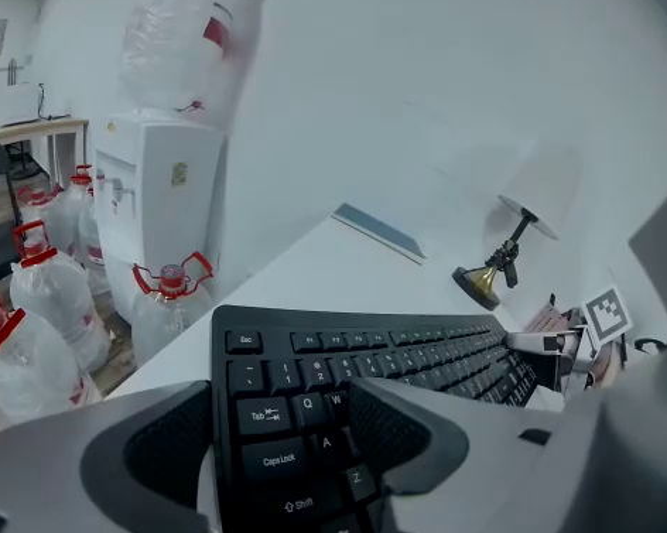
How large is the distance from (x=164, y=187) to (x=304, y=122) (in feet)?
1.334

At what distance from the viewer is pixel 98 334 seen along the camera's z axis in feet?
1.690

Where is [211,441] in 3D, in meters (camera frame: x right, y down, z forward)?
(-0.050, 0.078, 0.067)

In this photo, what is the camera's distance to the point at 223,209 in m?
0.661

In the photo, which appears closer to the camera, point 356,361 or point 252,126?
point 356,361

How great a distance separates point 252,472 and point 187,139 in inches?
25.21

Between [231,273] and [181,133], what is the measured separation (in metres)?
0.520

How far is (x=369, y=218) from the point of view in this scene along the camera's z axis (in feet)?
1.770

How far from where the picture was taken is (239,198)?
0.633m

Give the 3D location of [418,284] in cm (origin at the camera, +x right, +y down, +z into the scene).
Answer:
(14.5, 3.0, 36.1)

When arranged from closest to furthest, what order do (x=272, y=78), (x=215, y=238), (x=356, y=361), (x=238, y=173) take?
1. (x=356, y=361)
2. (x=272, y=78)
3. (x=238, y=173)
4. (x=215, y=238)

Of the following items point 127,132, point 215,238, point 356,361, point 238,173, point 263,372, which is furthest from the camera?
point 215,238

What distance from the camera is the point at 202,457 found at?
0.198 feet

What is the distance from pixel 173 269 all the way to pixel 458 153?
30.03 inches

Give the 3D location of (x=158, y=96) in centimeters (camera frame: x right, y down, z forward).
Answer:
(-40.7, -44.1, 34.0)

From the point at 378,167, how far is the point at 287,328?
1.699 ft

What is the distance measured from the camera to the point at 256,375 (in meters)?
0.089

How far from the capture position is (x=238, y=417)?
73mm

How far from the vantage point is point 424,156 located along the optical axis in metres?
0.488

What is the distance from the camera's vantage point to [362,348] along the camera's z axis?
0.401ft

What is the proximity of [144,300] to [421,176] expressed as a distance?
30.63 inches

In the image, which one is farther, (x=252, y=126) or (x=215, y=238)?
(x=215, y=238)

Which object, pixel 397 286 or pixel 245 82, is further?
pixel 245 82
